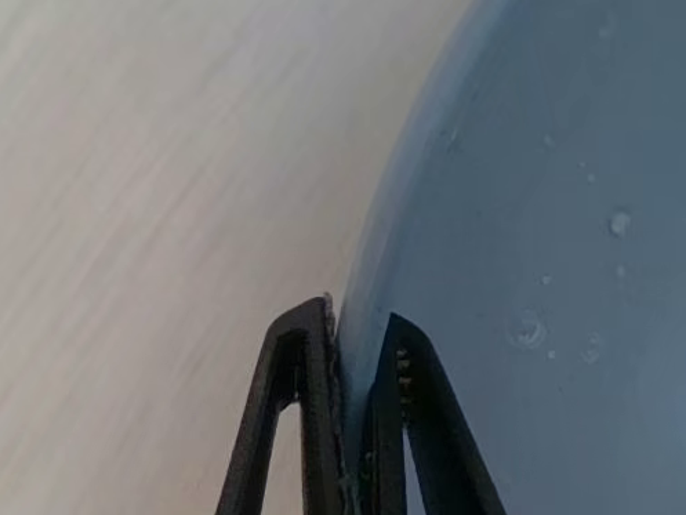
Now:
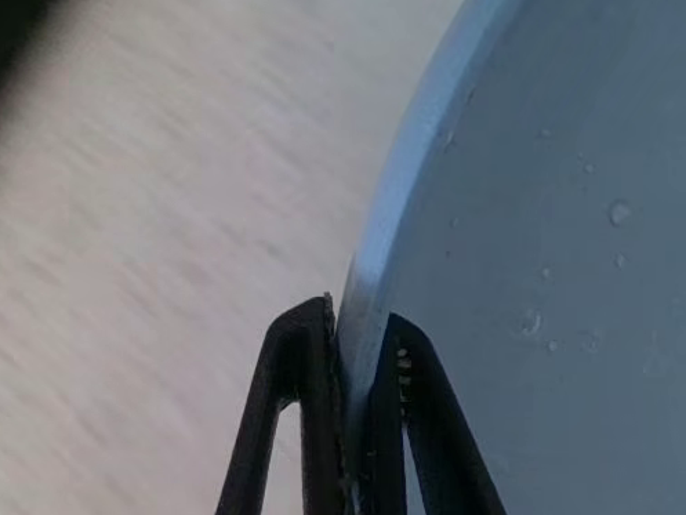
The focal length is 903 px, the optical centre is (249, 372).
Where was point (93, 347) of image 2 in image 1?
out of view
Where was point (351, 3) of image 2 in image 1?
out of view
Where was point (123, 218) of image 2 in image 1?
out of view
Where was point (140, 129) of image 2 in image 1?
out of view
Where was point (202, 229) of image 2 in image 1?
out of view
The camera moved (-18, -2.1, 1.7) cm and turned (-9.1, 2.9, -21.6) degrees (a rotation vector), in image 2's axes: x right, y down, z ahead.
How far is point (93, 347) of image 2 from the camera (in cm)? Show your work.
Same point in image 1: out of view, so can't triangulate
Estimated depth ≈ 20.6 cm
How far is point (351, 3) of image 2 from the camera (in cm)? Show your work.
Same point in image 1: out of view, so can't triangulate
Estimated depth ≈ 18.7 cm
